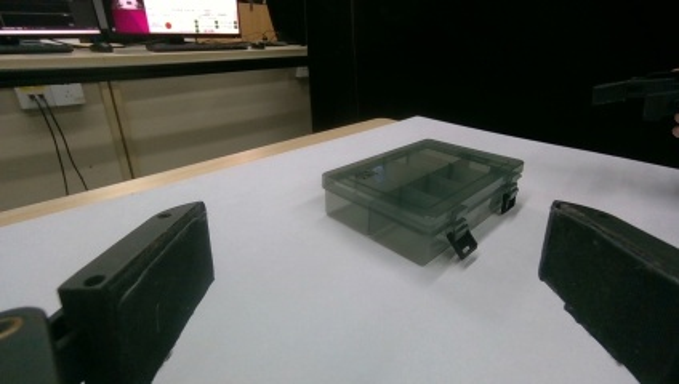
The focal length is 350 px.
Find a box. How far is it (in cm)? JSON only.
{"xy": [415, 194], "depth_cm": 32.8}
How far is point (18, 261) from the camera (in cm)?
29.3
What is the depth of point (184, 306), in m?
0.076
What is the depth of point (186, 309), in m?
0.077
